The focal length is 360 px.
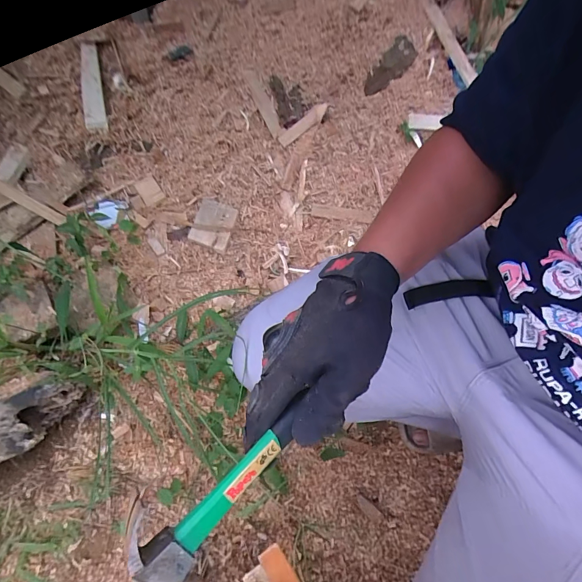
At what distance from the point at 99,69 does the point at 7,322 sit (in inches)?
28.52

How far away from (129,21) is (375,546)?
139.3cm

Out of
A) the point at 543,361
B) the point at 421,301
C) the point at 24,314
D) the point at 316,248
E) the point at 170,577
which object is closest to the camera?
the point at 170,577

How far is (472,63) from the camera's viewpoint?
3.264ft

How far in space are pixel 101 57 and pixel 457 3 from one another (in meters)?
0.997

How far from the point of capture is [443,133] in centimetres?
36.3

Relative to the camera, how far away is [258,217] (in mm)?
854

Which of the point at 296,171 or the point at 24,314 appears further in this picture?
the point at 296,171

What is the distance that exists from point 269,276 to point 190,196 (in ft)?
0.890

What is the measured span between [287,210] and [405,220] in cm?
57.3

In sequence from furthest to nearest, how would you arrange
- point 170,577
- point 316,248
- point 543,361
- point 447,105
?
1. point 447,105
2. point 316,248
3. point 543,361
4. point 170,577

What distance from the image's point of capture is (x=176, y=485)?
2.122 ft

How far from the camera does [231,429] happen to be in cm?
69.6

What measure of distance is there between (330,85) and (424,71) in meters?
0.277

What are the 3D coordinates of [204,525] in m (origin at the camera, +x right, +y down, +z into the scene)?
(-0.060, 0.162, 0.246)

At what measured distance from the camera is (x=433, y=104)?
99.2cm

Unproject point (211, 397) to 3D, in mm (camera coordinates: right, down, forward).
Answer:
(-158, 211, 707)

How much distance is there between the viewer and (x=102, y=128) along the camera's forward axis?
2.809 feet

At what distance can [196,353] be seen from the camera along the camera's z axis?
2.397ft

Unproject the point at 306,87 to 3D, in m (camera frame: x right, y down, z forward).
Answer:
(0.040, -0.527, 0.921)

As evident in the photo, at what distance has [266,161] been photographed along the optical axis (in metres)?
0.872

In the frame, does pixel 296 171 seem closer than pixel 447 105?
Yes

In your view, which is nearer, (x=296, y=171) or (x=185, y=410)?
(x=185, y=410)
